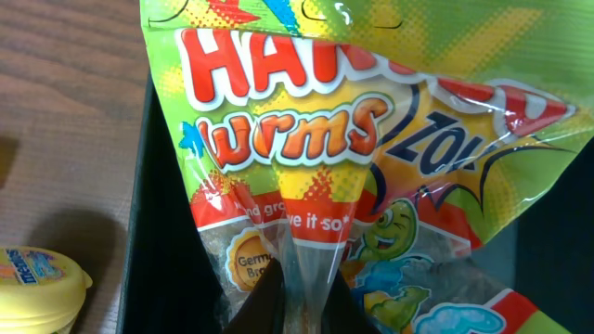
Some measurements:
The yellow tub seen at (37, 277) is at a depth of 14 centimeters.
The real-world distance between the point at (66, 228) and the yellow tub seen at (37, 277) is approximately 4 centimeters.
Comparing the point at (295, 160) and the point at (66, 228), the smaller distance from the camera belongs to the point at (295, 160).
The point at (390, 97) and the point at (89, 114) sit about 17 centimeters from each other.
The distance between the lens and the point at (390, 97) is 8 centimeters.
